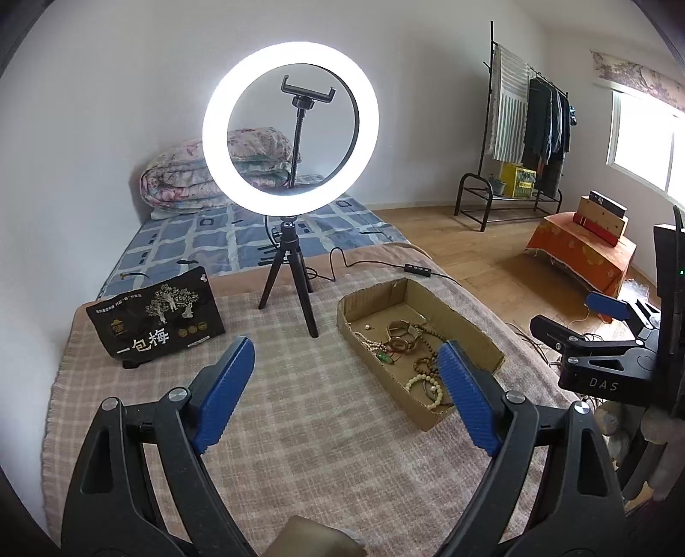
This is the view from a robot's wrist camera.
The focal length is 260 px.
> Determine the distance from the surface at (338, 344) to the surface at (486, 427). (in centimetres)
Roughly 39.2 centimetres.
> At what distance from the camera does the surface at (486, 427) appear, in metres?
Roughly 0.066 metres.
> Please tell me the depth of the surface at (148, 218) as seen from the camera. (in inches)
Roughly 38.7 inches.
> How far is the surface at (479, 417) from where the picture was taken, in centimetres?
Roughly 7.2 centimetres.
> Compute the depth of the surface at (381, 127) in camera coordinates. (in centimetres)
Roughly 165.3 centimetres.
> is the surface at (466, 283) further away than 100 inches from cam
No.
